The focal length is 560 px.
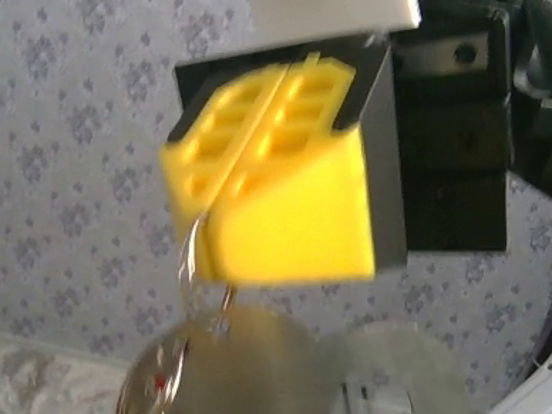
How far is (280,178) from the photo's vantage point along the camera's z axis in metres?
0.113

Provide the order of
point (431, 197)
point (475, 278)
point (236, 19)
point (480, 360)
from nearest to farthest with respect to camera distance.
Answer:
point (431, 197) → point (236, 19) → point (475, 278) → point (480, 360)

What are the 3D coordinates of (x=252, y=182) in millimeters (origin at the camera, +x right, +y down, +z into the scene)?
(-5, -5, 116)

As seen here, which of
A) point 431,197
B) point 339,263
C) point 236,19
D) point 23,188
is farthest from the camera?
point 23,188

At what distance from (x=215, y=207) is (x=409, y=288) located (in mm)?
666

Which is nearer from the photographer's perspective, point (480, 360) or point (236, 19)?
point (236, 19)

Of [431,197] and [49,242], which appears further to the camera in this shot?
[49,242]

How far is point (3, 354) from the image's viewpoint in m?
0.674

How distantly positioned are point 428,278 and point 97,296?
1.464 ft

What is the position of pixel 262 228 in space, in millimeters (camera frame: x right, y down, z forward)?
(-3, 4, 112)

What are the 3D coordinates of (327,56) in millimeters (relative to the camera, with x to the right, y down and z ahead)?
(13, -40, 152)

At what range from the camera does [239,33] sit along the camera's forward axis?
62.1 cm

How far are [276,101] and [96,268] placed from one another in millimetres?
651

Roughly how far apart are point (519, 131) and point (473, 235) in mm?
90

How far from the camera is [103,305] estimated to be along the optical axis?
756mm

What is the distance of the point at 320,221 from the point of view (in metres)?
0.117

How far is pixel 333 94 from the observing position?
133 mm

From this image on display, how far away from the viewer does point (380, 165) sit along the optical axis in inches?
5.13

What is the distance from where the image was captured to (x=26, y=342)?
2.305ft

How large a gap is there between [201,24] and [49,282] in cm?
39.9

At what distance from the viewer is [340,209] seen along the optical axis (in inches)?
4.64

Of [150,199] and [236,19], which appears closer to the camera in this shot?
[236,19]

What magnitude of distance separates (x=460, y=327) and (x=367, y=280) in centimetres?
15.0
